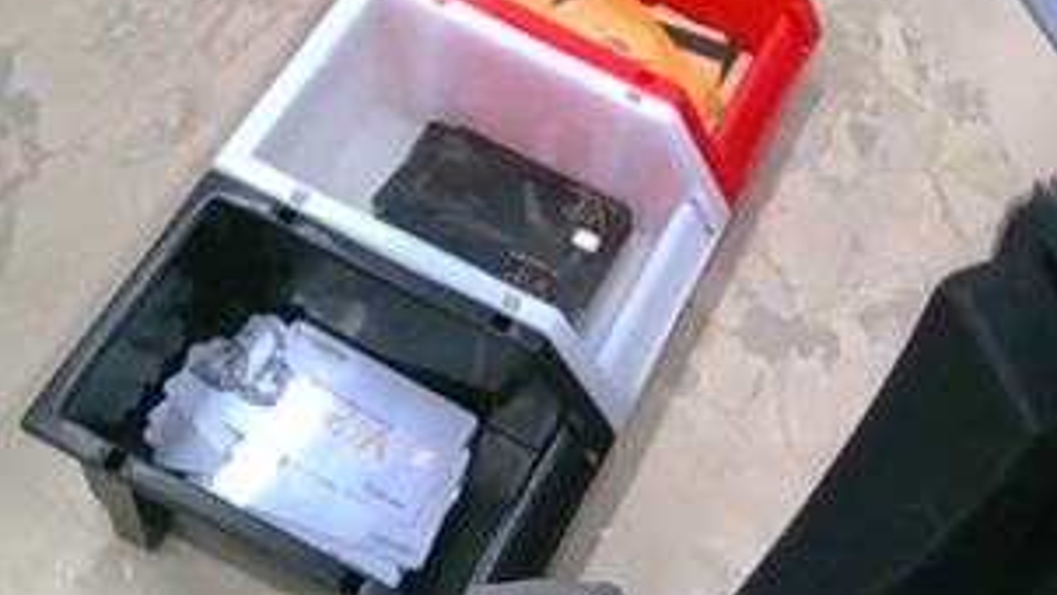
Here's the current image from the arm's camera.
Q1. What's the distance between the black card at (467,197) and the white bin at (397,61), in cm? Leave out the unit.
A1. 6.5

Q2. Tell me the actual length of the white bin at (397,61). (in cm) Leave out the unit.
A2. 18.3

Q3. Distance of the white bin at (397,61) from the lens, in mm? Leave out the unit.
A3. 585

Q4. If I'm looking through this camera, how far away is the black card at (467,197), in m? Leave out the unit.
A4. 0.590

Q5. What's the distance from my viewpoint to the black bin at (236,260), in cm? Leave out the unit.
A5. 53.9

